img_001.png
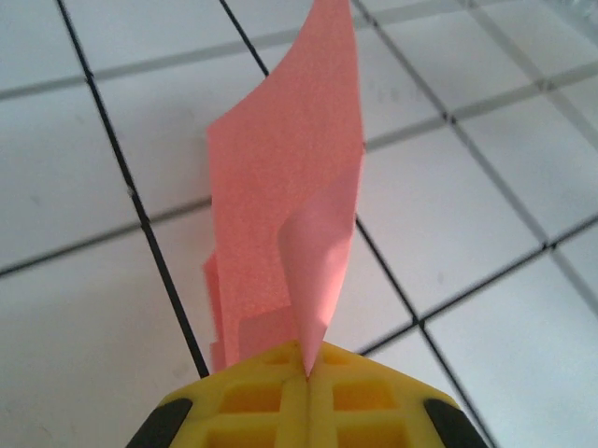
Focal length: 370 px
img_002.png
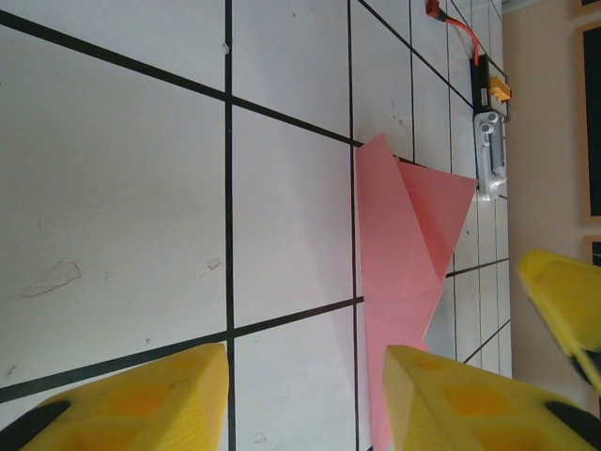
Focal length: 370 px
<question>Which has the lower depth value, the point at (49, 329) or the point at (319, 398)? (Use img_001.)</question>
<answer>The point at (319, 398)</answer>
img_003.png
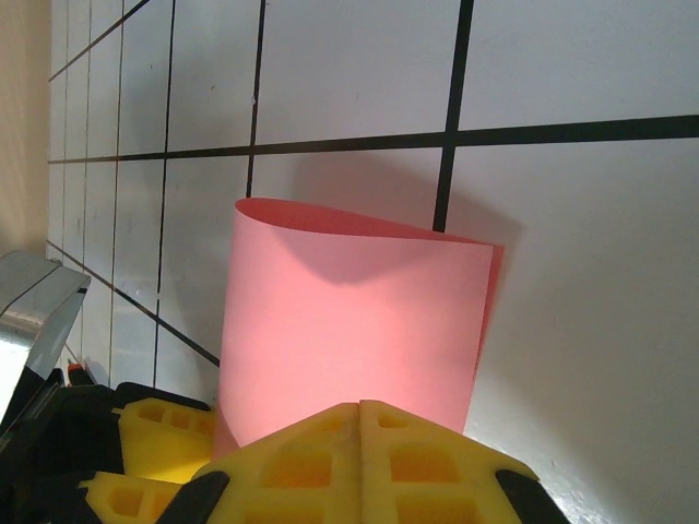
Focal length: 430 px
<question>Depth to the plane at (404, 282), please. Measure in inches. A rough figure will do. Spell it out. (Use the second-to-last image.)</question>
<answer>Nine inches</answer>
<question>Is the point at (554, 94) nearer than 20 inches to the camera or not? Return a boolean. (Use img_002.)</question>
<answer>False</answer>
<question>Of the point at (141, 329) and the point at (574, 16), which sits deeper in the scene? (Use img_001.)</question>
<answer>The point at (574, 16)</answer>
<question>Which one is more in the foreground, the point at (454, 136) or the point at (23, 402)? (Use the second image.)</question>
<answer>The point at (23, 402)</answer>
